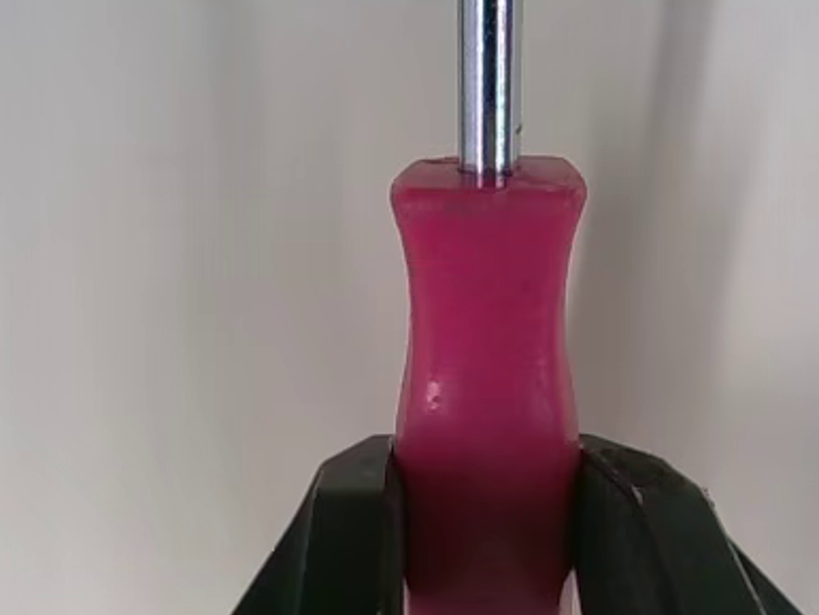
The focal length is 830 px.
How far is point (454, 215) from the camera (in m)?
0.080
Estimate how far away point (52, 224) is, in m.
0.146
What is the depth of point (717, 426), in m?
0.129
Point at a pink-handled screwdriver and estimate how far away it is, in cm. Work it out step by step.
Position in the image: (488, 454)
Edges: (409, 351), (564, 351)
Size in the image = 564 − 409 = 155 px
Actual size ≈ 1.6 cm
Distance from the camera = focal length × actual size ÷ size in the image = 830 × 1.6 ÷ 155 = 8.6 cm
